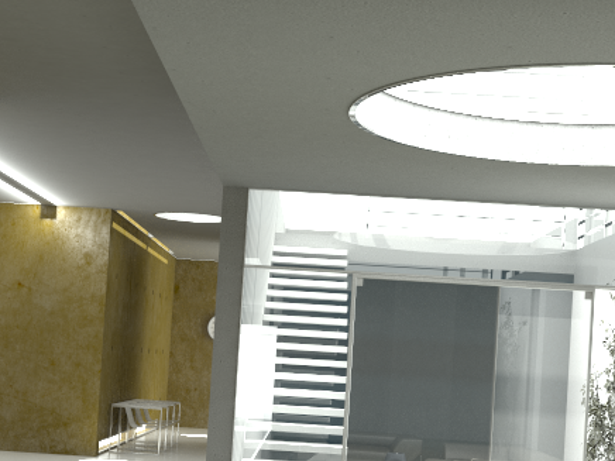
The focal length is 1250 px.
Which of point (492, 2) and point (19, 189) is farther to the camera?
point (19, 189)

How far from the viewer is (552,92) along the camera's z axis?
22.8ft

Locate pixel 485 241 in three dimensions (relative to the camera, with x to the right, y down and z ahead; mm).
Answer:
(1327, 89, 9383)

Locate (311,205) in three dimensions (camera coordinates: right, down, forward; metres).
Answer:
(0.02, -0.19, 9.41)

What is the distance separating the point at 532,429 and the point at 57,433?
8.75m

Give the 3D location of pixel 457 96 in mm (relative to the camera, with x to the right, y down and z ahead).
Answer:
(848, -753, 7188)

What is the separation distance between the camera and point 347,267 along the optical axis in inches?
369

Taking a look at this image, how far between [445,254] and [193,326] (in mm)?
15442

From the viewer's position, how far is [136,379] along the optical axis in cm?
1979

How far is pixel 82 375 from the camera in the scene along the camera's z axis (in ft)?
53.8

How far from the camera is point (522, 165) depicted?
7.74 meters

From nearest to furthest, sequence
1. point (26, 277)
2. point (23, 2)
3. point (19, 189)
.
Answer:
point (23, 2) < point (19, 189) < point (26, 277)

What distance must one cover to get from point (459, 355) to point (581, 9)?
5105 mm

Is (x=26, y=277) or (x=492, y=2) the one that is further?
(x=26, y=277)

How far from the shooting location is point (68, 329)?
53.9 ft

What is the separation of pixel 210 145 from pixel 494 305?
9.08 ft

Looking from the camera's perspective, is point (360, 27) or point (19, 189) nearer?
point (360, 27)

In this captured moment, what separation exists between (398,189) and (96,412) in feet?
27.8

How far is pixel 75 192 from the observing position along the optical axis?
15156 millimetres

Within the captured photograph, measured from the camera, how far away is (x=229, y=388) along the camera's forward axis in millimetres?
9274

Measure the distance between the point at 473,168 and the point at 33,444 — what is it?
10.1 meters

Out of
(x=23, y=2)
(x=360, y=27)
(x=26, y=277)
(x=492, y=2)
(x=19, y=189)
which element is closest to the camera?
(x=492, y=2)

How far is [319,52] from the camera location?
17.2ft
